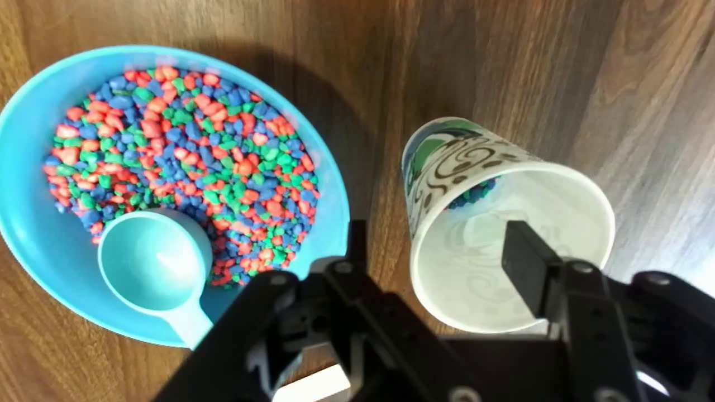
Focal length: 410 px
The teal scoop near (x=157, y=262) sits 0.249 m from the camera.
In reality, the teal scoop near (x=157, y=262) is 0.063 m wide.
The cup near (x=447, y=168) lies at a distance from the teal scoop near (x=157, y=262) of about 0.182 m.
